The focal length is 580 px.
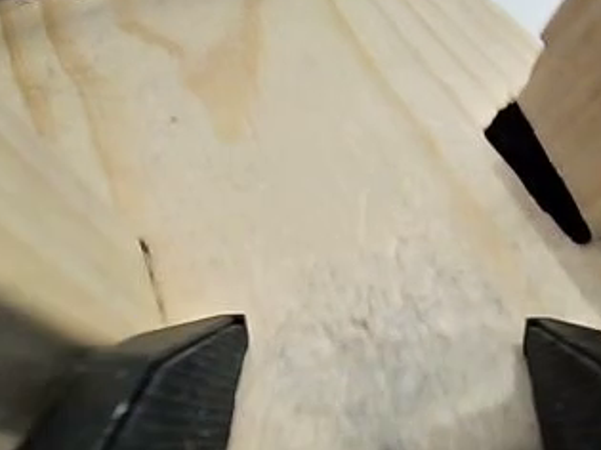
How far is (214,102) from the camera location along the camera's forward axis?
155mm

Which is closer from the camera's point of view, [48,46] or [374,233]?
[374,233]

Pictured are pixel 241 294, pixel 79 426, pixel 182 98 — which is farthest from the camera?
pixel 182 98

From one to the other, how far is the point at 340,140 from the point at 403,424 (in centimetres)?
7.6

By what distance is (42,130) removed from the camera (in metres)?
0.154

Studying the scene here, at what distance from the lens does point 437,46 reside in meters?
0.172

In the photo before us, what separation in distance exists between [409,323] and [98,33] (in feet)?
0.425

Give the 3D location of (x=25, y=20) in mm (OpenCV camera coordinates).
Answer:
(-77, -58, 187)

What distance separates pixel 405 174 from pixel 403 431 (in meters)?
0.066

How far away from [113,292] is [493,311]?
6.7cm

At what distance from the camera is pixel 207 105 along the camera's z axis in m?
0.155

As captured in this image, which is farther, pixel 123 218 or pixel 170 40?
pixel 170 40

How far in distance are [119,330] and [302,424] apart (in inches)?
1.29

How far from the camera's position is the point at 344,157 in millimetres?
141

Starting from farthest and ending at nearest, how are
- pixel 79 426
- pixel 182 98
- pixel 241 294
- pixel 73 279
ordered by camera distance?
pixel 182 98, pixel 241 294, pixel 73 279, pixel 79 426

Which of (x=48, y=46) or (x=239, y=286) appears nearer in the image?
(x=239, y=286)

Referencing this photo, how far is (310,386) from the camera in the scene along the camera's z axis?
0.099 meters

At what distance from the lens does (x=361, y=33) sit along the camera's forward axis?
181 mm

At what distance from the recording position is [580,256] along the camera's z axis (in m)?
0.116

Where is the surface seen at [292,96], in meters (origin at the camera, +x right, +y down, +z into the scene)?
(-0.001, -0.033, 0.159)

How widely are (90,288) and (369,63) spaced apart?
108mm

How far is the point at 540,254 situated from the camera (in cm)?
11.7

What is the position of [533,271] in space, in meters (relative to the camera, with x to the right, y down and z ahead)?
(0.048, 0.009, 0.113)
